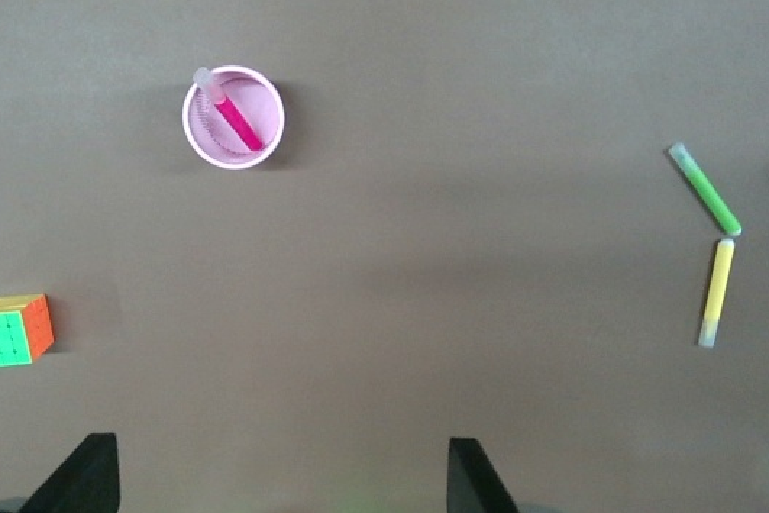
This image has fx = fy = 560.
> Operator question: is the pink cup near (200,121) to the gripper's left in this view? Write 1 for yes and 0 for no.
1
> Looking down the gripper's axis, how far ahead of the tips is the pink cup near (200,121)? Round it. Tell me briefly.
Around 16 inches forward.
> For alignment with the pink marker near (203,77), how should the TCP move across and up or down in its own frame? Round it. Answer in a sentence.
It's 3 inches left and 7 inches up in the gripper's frame.
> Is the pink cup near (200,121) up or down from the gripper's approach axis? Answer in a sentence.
For pointing at the pink cup near (200,121), the required vertical shift in the gripper's own frame is up.
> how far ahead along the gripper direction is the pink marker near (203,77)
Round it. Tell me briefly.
13 inches along the approach axis.
